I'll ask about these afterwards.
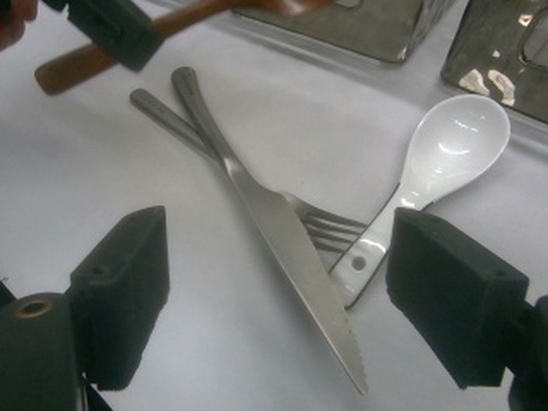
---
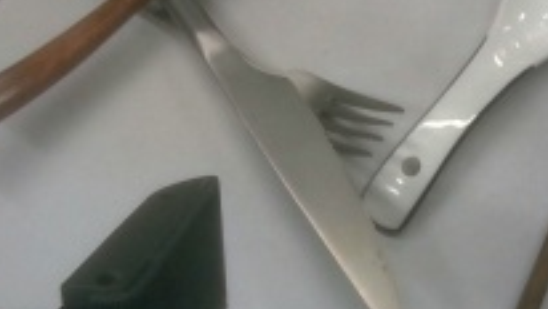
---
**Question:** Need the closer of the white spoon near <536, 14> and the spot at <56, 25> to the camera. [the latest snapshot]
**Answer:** the white spoon near <536, 14>

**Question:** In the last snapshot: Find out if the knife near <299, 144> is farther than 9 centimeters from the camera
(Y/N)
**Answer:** Y

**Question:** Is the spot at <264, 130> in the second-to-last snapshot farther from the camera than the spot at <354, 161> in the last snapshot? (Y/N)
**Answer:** Y

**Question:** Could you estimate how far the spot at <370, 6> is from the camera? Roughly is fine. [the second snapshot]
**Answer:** roughly 21 centimeters

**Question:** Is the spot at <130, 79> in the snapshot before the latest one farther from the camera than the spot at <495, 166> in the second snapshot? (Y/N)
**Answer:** Y

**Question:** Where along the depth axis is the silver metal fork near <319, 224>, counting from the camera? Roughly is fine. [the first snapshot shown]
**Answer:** roughly 19 centimeters

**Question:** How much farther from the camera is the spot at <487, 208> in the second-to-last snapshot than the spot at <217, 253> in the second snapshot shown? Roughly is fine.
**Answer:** 10 centimeters

